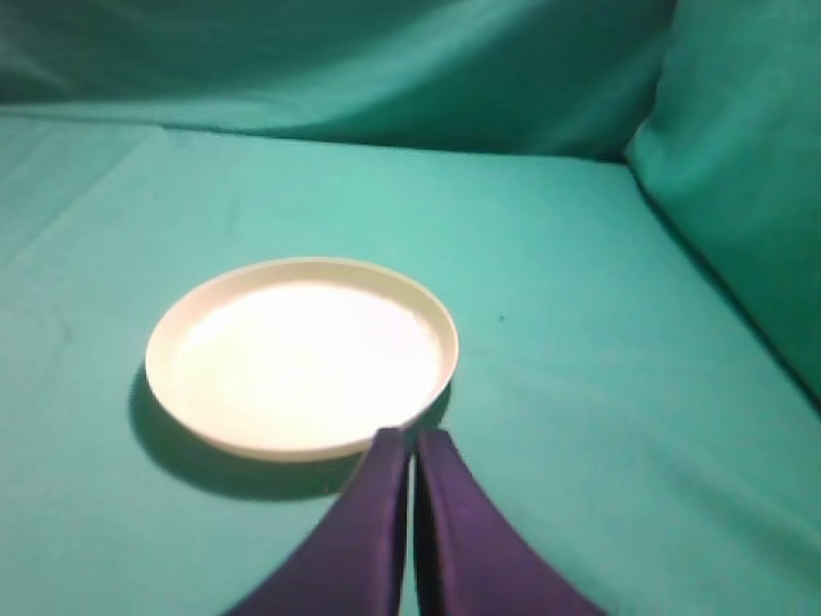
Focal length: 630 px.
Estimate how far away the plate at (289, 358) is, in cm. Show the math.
Real span ≈ 18.1 cm
Edges: (146, 359), (457, 359)
Apparent span = 457 − 146 = 311 px
Depth = focal length × real span ÷ apparent span = 630 × 18.1 ÷ 311 = 36.7 cm
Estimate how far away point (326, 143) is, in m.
0.676
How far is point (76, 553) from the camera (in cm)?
28.5
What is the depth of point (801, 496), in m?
0.331
